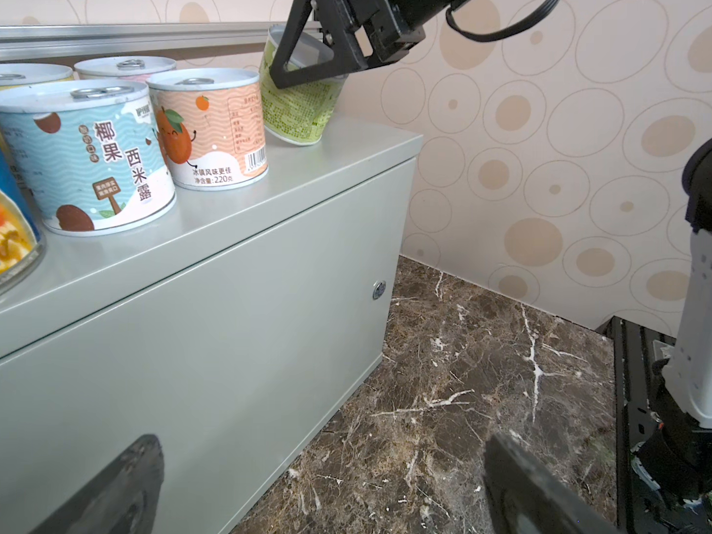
Measured from the camera, the closer of the spot at column 517, row 306 and the short green-labelled can at column 300, row 110 is the short green-labelled can at column 300, row 110.
The depth of the spot at column 455, row 350 is 59.9 centimeters.
Of the spot at column 263, row 13 and the spot at column 561, row 292, the one farther from the camera is the spot at column 561, row 292.
